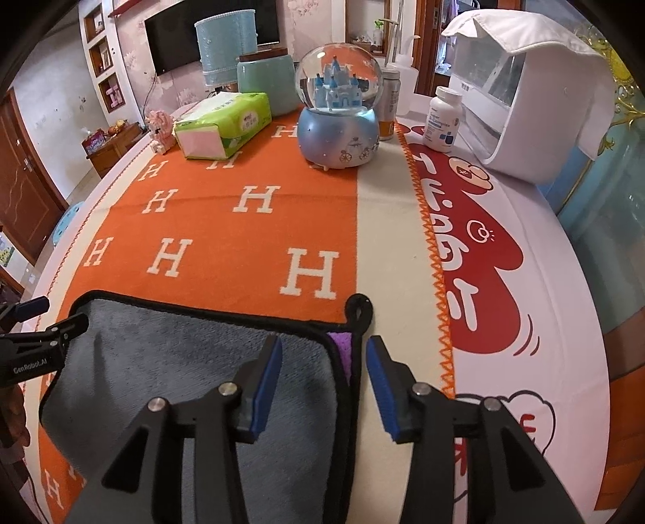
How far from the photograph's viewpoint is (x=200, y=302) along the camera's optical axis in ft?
0.615

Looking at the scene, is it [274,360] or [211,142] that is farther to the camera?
[211,142]

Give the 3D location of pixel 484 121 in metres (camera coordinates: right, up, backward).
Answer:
(0.234, 0.227, -0.250)

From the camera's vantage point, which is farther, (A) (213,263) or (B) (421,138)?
(B) (421,138)

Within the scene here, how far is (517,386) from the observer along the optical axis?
0.141 m

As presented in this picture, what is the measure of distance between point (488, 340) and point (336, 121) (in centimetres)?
25.4

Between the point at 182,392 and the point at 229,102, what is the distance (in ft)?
1.269

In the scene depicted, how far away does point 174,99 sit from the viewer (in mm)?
1439

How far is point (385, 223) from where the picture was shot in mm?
228

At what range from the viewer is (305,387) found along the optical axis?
0.142 metres

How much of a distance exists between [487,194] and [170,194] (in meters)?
0.425

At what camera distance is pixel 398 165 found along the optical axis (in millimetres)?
283

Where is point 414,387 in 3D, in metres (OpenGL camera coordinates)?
(0.032, -0.039, -0.077)

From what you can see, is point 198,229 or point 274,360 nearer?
point 274,360

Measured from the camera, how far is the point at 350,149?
245 mm

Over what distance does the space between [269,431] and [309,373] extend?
0.047 m

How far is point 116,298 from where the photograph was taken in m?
0.178

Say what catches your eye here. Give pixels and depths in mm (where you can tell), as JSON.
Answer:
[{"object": "blue snow globe", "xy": [339, 109], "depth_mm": 219}, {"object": "towel", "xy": [182, 371], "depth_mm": 148}, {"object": "white appliance", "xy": [520, 93]}, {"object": "pill bottle", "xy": [444, 119], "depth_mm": 267}, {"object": "teal jar", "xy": [266, 83], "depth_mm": 313}, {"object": "purple underside", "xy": [341, 347], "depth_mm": 153}]
